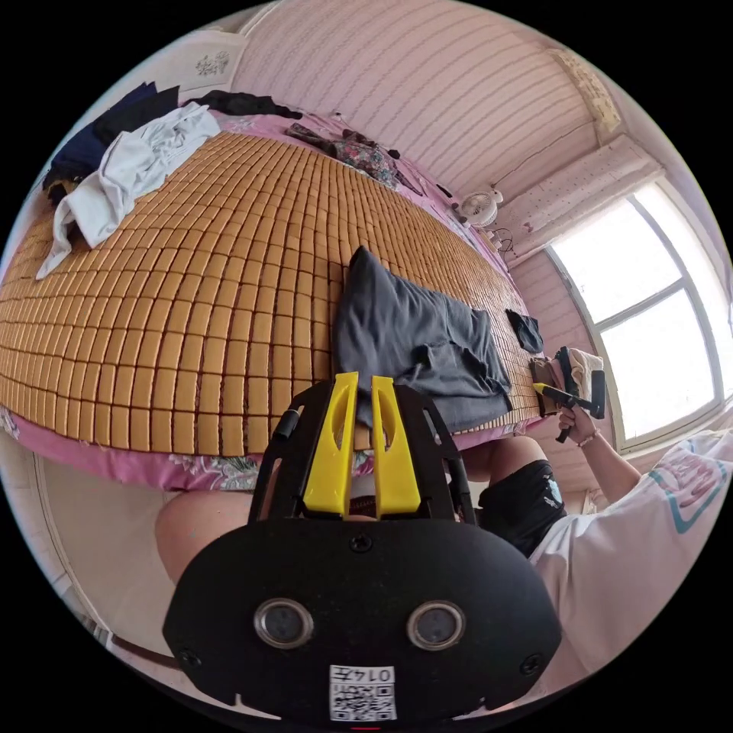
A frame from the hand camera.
depth margin the spot at pixel x=225, y=478 over the spot at pixel x=427, y=440 = 8.3 cm
depth margin the spot at pixel x=316, y=208 over the spot at pixel x=188, y=397 = 17.3 cm
depth margin the spot at pixel x=503, y=396 over the spot at pixel x=407, y=337 = 14.2 cm
the spot at pixel x=528, y=252 observed depth = 133.8 cm
measured distance the spot at pixel x=225, y=478 to the spot at pixel x=407, y=337 = 29.9 cm
the spot at pixel x=316, y=208 → the spot at pixel x=427, y=440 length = 43.1 cm
